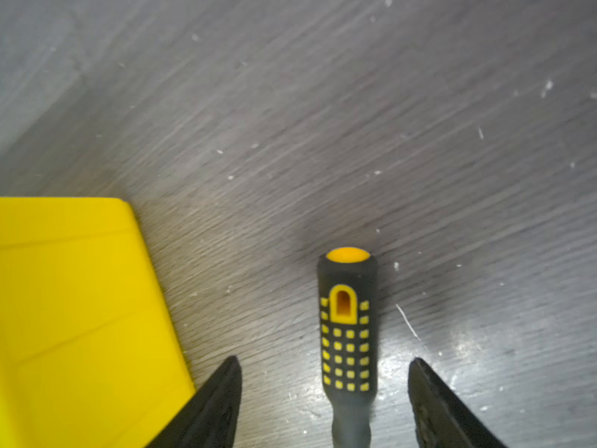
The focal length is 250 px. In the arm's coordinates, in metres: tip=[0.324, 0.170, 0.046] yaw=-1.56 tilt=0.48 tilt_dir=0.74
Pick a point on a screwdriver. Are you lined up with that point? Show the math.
Screwdriver: pixel (347, 333)
Where the gripper would land: (336, 351)
Offset right in the picture ≈ 0.004 m
Offset up in the picture ≈ 0.008 m
Picture right, in the arm's axes = (cos(yaw), sin(yaw)) = (cos(-1.56), sin(-1.56)) = (0.011, -1.000)
Picture up, in the arm's axes = (-sin(yaw), cos(yaw)) = (1.000, 0.011)
Move = offset right × picture right + offset up × picture up = 0.004 × (0.011, -1.000) + 0.008 × (1.000, 0.011) = (0.008, -0.004) m
Target = tip + move = (0.324, 0.170) + (0.008, -0.004) = (0.332, 0.166) m
Distance to move = √(0.008² + (-0.004)²) = 0.009 m
Lined up (within 0.02 m)? 0.009 < 0.02, so yes
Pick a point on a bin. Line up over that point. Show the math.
Bin: pixel (79, 272)
Where the gripper would land: (336, 351)
Offset right in the picture ≈ -0.116 m
Offset up in the picture ≈ 0.028 m
Picture right, in the arm's axes = (cos(yaw), sin(yaw)) = (cos(-1.56), sin(-1.56)) = (0.011, -1.000)
Picture up, in the arm's axes = (-sin(yaw), cos(yaw)) = (1.000, 0.011)
Move = offset right × picture right + offset up × picture up = -0.116 × (0.011, -1.000) + 0.028 × (1.000, 0.011) = (0.027, 0.116) m
Target = tip + move = (0.324, 0.170) + (0.027, 0.116) = (0.351, 0.286) m
Distance to move = √(0.027² + 0.116²) = 0.119 m
Lined up before the move (within 0.02 m)? 0.119 ≥ 0.02, so no
